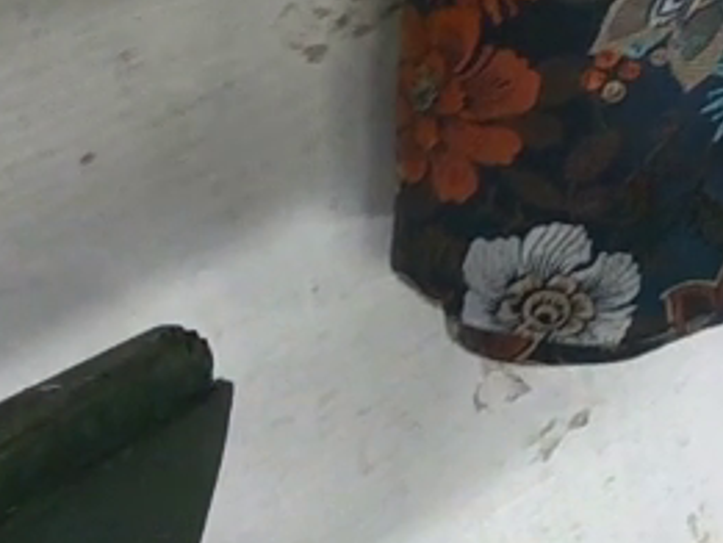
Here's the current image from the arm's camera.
[INFO] camera range to the spot at pixel column 577, row 150 (centimetres): 17
[INFO] camera range to the spot at pixel column 222, row 519 (centimetres): 22
[INFO] camera range to the spot at pixel column 533, row 131 (centimetres): 17
[INFO] camera range to the spot at pixel column 364, row 181 (centimetres): 21
